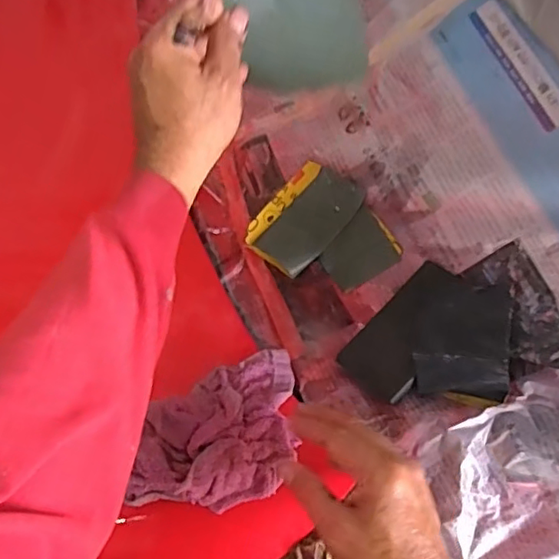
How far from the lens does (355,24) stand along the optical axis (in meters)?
0.508

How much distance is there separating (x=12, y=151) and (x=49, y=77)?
11.5 centimetres

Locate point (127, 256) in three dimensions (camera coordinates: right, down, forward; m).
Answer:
(-0.094, -0.013, 0.378)

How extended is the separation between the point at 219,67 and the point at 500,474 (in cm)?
37.7

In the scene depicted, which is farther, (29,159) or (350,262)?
(29,159)

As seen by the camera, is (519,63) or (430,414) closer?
(430,414)

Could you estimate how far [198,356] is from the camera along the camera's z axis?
58.0 centimetres

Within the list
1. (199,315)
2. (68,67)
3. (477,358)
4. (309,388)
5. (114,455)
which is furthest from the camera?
(68,67)

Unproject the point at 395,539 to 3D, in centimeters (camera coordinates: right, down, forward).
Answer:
(7.3, 16.3, 35.8)

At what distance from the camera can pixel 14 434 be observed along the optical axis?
1.043 ft

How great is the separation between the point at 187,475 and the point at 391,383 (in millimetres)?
188

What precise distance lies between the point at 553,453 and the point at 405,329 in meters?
0.154

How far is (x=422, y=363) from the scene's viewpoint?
492 mm

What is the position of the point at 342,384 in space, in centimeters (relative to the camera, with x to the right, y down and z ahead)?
(5.7, 9.5, 52.9)

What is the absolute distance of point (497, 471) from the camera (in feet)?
1.552

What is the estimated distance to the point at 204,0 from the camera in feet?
1.403

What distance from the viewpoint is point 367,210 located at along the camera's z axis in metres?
0.599

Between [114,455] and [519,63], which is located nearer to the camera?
[114,455]

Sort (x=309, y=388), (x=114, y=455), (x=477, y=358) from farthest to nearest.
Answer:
(x=309, y=388), (x=477, y=358), (x=114, y=455)

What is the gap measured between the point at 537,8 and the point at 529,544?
1.466 ft

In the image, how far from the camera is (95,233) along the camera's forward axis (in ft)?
1.251

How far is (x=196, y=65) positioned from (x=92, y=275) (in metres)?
0.157

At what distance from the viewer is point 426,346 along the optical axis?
1.615ft
